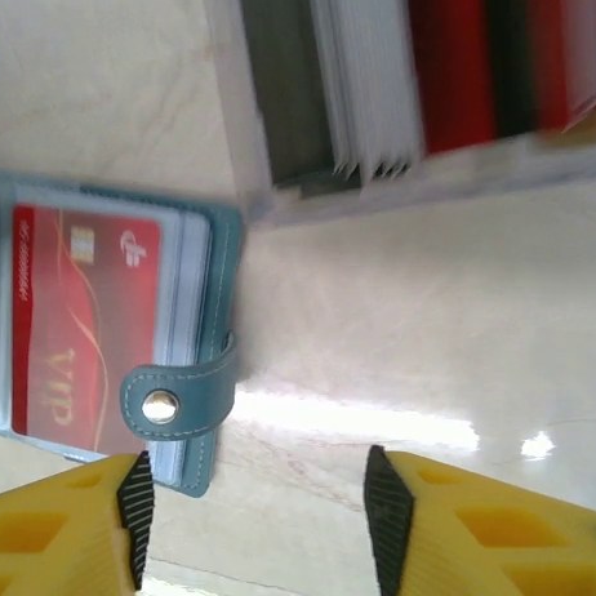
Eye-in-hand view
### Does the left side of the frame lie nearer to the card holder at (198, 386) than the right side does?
yes

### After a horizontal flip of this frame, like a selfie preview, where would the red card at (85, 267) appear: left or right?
right

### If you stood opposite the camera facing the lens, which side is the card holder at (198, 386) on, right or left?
right

